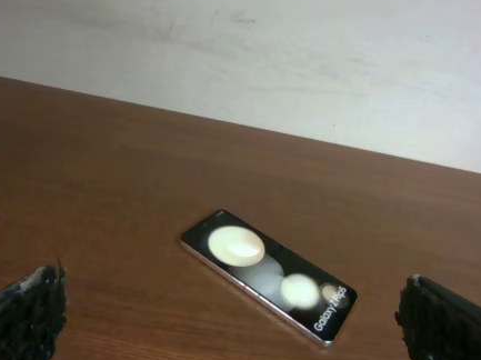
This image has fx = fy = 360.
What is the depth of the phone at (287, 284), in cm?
33.3
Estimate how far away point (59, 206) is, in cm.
36.9
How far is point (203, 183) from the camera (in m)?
0.452
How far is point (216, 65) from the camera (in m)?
0.582
